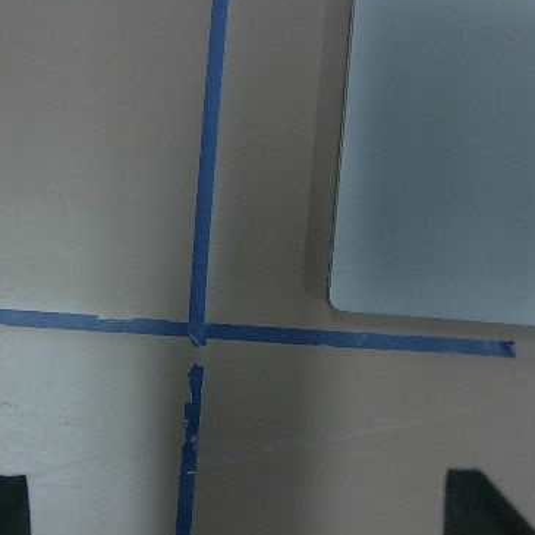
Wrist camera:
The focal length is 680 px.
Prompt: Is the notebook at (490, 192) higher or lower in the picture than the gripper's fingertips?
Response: Higher.

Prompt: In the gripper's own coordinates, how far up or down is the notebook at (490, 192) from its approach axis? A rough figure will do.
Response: Up 0.06 m.

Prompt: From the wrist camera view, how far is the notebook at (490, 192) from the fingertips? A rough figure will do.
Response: ~0.33 m.

